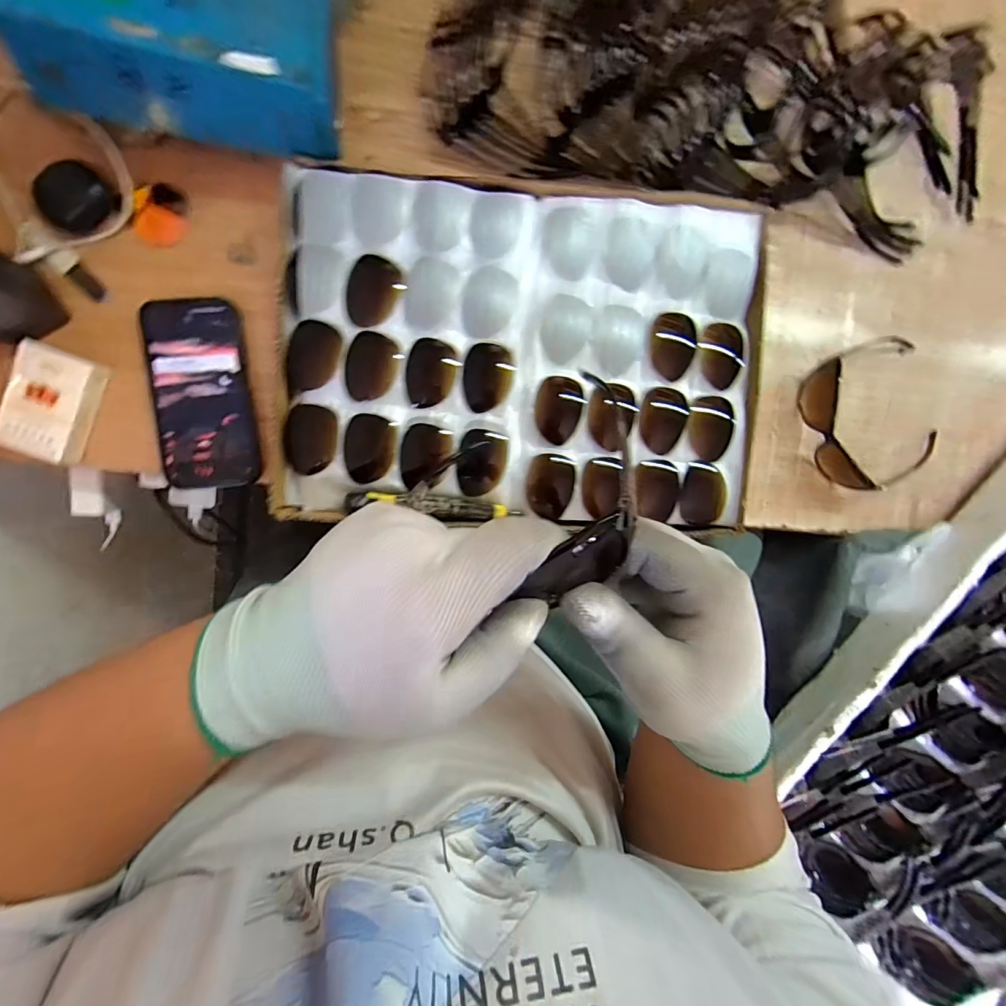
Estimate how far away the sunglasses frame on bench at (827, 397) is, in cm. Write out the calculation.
Edge pixels: (843, 350), (887, 489)
True span parallel to the image plane ~ 15.0 cm
Apparent span = sqrt((887 - 843)**2 + (489 - 350)**2) = 146 px
Focal length ~ 450 px
Distance from the camera = focal length * true span / apparent span = 450 * 15.0 / 146 = 46.2 cm
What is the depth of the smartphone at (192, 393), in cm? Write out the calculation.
Edge pixels: (189, 299), (217, 489)
True span parallel to the image plane ~ 17.4 cm
Apparent span = sqrt((217 - 189)**2 + (489 - 299)**2) = 192 px
Distance from the camera = focal length * true span / apparent span = 450 * 17.4 / 192 = 40.8 cm
